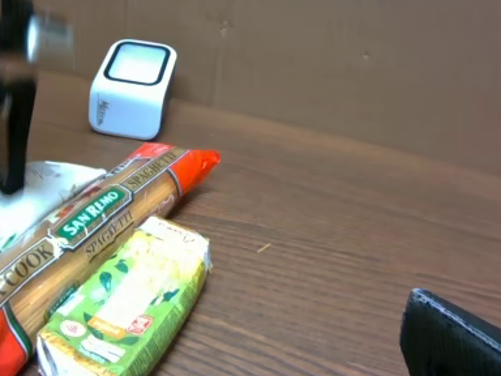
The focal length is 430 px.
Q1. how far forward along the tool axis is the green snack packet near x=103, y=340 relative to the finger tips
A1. 0.104m

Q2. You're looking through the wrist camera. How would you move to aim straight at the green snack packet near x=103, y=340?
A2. Left 0.053m, down 0.125m

